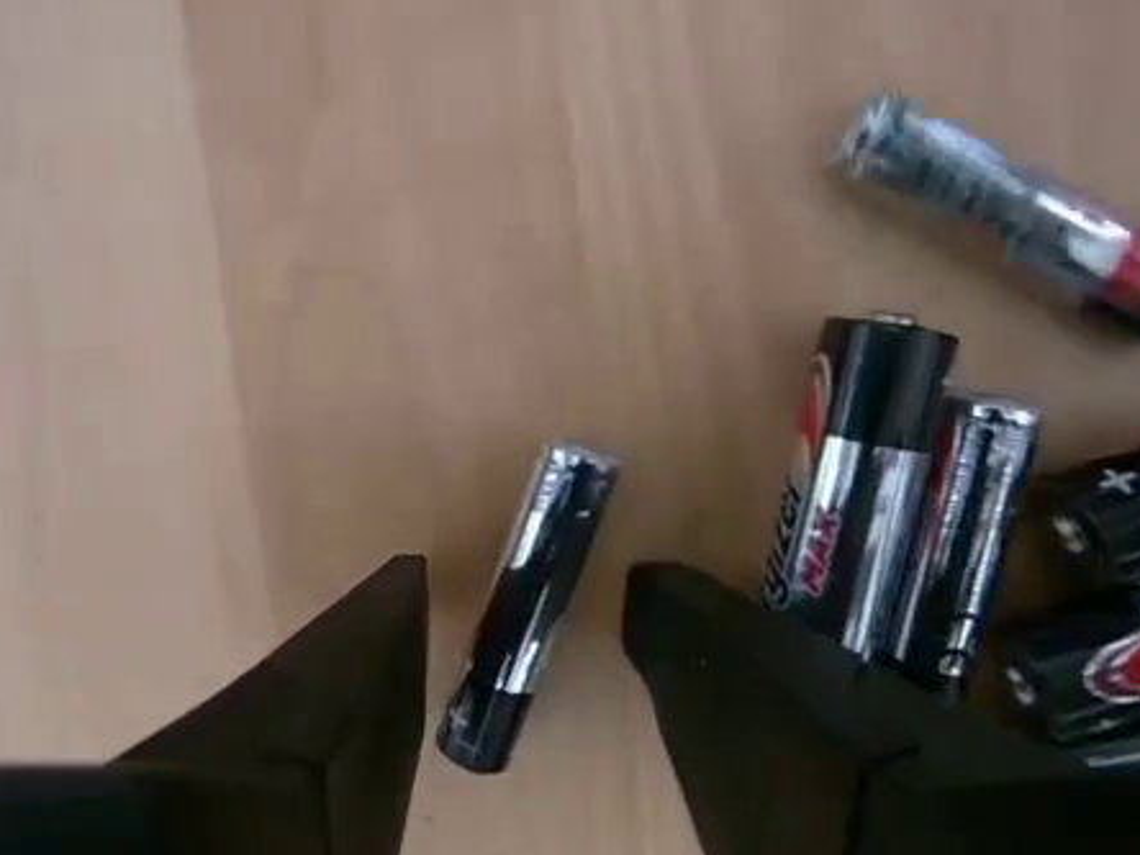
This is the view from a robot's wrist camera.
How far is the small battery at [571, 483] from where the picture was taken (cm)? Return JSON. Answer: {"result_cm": 8.5}
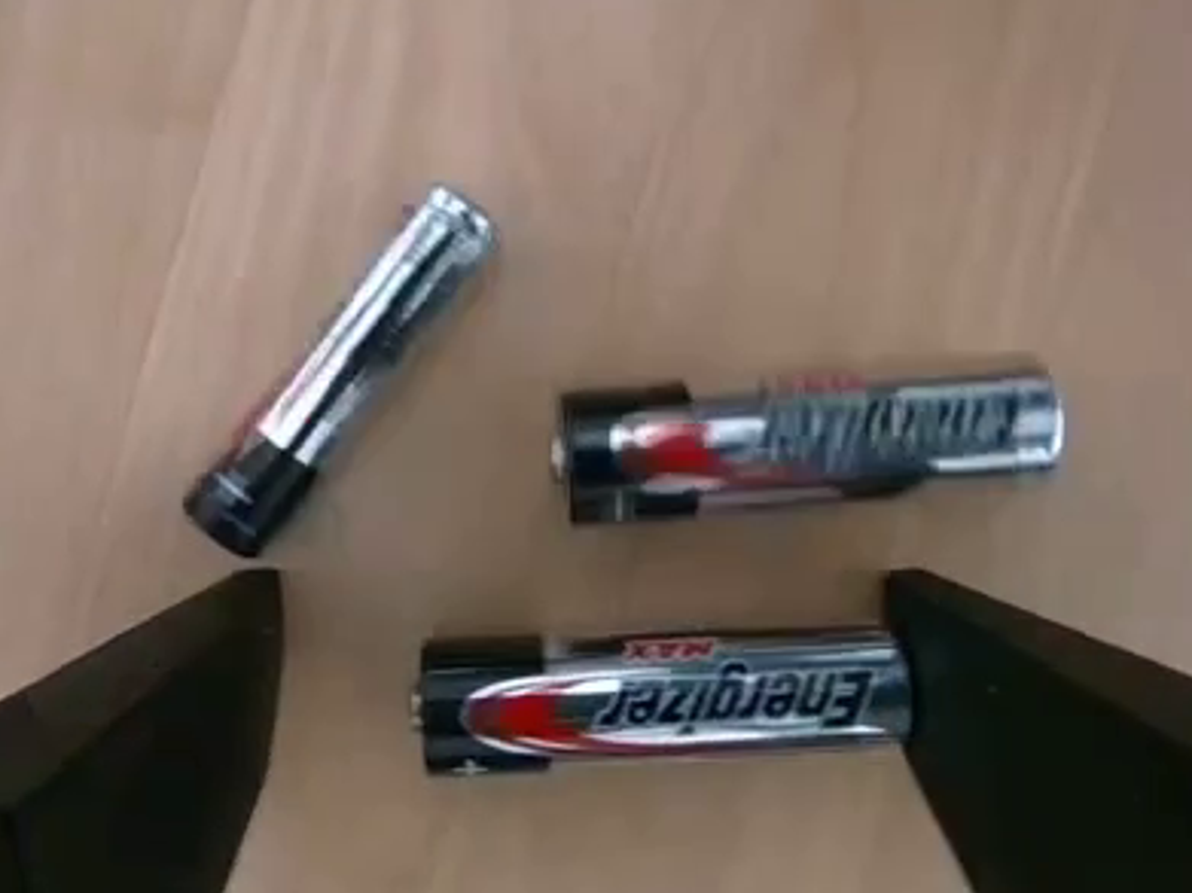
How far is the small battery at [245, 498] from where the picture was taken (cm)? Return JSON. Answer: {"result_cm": 10.2}
